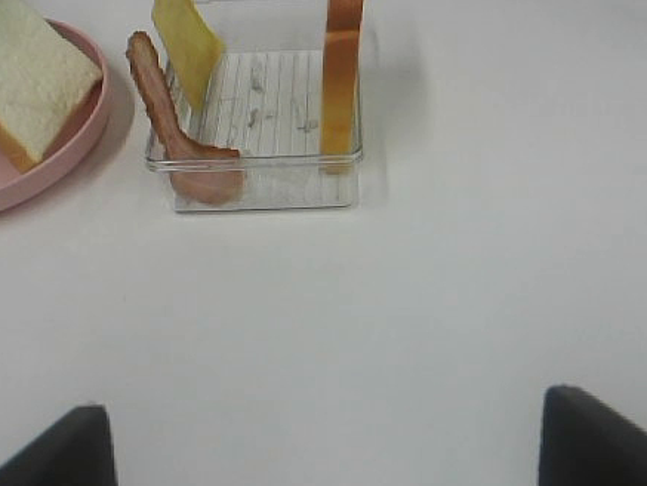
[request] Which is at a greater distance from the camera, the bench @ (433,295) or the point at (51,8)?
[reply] The point at (51,8)
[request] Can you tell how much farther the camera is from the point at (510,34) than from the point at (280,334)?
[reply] 0.170 m
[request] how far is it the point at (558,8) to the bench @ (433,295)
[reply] 0.309 m
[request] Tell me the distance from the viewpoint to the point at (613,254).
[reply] 0.440 m
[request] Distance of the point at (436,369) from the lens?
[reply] 0.395 m
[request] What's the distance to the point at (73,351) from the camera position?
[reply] 0.417 m
